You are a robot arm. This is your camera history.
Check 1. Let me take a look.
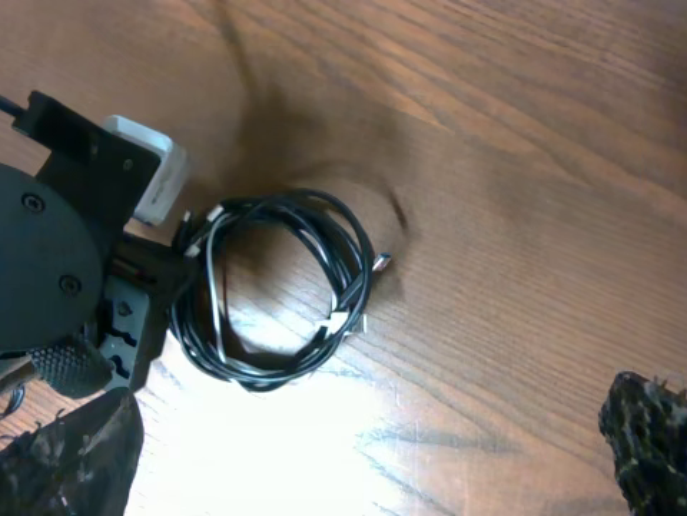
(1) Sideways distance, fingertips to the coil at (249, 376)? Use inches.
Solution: left by 3.0 inches
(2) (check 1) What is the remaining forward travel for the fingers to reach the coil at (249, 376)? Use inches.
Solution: 7.3 inches
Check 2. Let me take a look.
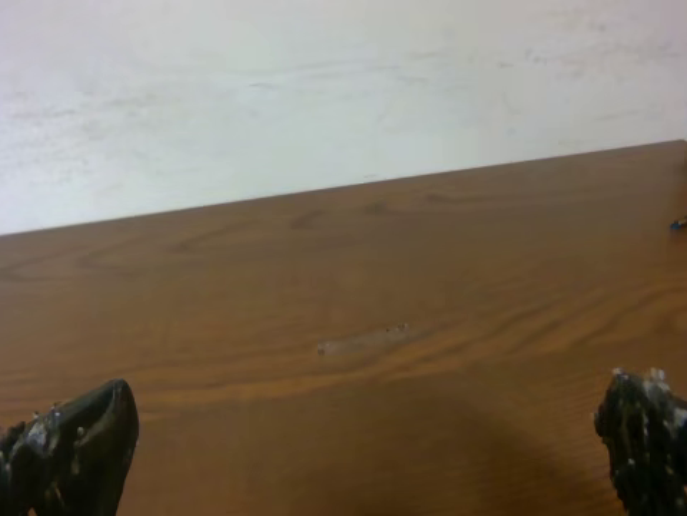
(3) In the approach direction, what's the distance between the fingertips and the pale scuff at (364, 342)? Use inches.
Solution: 9.0 inches
